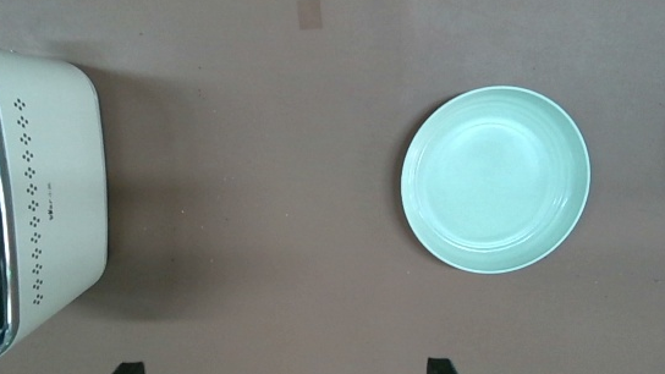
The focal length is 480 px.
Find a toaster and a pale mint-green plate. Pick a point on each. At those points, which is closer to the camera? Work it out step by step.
Toaster: pixel (15, 171), depth ≈ 35.2 cm
Pale mint-green plate: pixel (495, 168), depth ≈ 50.9 cm
Compare the depths: 35.2 < 50.9
Closer: toaster
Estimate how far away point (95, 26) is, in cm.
49.0
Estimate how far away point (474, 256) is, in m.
0.518
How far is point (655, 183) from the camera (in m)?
0.518
